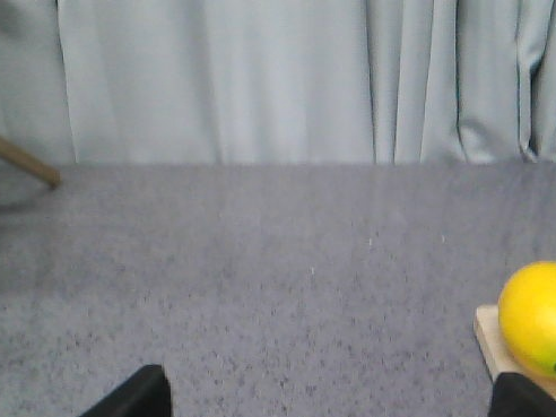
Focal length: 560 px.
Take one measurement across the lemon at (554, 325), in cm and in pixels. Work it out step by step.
True span ≈ 7.4 cm
Edges: (554, 262), (554, 378)
Apparent span = 378 - 262 = 116 px
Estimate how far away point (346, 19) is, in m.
0.633
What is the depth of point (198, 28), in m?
0.640
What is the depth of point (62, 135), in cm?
69.9
